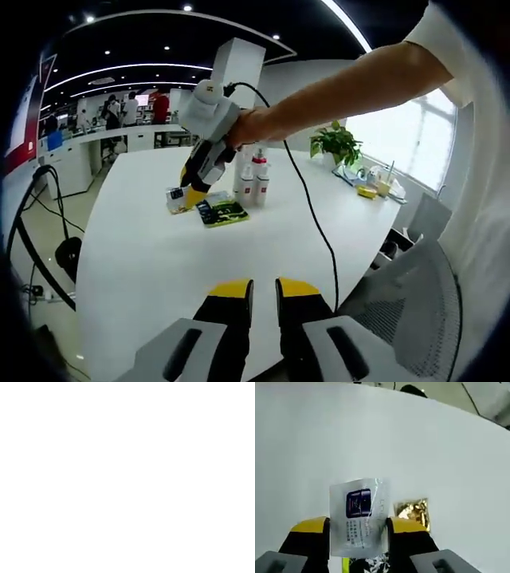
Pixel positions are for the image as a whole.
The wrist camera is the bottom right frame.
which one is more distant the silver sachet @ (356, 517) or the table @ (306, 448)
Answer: The table.
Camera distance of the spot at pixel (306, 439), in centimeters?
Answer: 20.6 cm.
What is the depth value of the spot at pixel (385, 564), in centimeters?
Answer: 19.9 cm.
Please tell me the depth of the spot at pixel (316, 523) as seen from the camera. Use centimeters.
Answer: 9.5 cm.
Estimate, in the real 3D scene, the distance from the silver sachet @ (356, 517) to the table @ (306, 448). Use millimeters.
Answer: 147 mm.
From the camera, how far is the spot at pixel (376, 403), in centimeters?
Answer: 27.5 cm.
